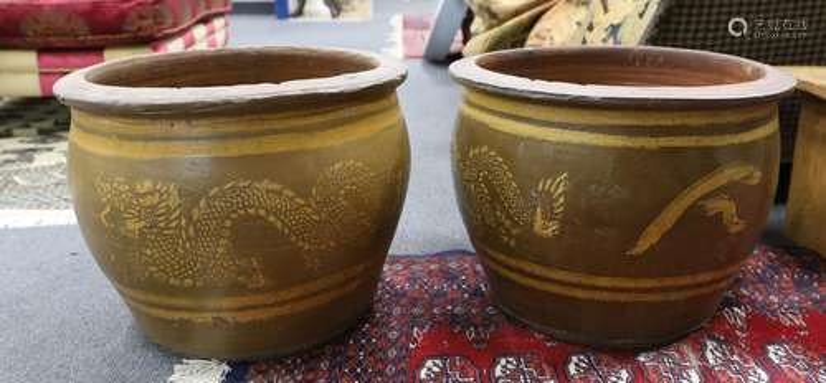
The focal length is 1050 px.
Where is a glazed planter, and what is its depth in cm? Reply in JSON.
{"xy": [240, 190], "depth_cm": 132.8}
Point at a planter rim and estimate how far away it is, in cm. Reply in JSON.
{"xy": [220, 96], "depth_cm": 129.0}
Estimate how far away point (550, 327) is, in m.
1.53
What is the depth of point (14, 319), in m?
1.63
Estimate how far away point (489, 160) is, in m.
1.47
